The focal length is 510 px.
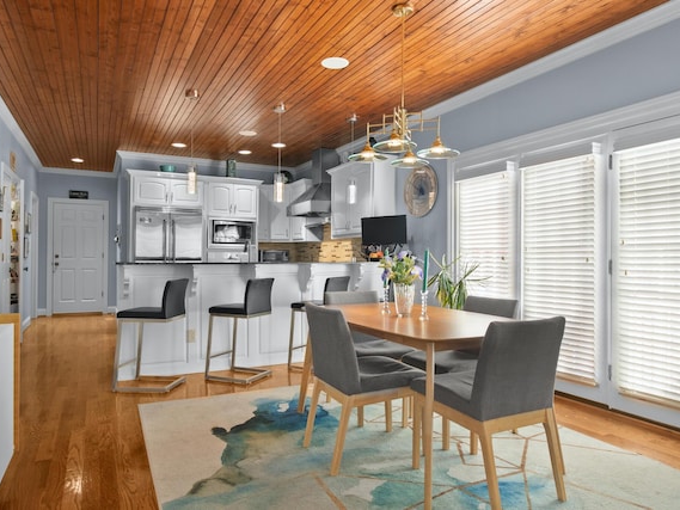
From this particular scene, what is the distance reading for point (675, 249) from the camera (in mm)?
3100

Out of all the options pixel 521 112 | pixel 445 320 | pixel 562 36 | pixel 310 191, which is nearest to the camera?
pixel 445 320

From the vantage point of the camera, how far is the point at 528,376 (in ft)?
6.97

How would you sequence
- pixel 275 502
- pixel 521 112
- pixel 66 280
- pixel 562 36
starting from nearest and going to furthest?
pixel 275 502
pixel 562 36
pixel 521 112
pixel 66 280

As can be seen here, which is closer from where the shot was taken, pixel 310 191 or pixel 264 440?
pixel 264 440

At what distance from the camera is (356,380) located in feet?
8.02

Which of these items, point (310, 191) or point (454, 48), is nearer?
point (454, 48)

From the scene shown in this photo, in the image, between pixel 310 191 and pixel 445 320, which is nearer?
pixel 445 320

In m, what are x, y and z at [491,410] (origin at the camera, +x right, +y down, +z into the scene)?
(0.61, 0.63, 2.06)

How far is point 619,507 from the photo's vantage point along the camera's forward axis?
2.16m

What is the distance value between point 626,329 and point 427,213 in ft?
7.79

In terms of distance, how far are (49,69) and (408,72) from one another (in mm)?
2874

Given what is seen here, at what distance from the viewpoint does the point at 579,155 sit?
12.0ft

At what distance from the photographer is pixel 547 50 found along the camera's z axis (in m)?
3.70

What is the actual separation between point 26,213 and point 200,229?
2.43 m

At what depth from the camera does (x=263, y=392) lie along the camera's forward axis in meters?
4.01

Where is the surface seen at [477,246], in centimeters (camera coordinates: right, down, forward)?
(126, -8, 469)

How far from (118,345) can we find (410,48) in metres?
3.26

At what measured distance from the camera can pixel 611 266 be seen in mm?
3475

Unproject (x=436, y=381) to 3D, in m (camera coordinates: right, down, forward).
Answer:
(0.44, 0.58, 2.34)

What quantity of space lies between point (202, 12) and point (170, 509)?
2.73m

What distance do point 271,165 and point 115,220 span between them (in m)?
3.22

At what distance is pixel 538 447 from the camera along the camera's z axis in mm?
2846
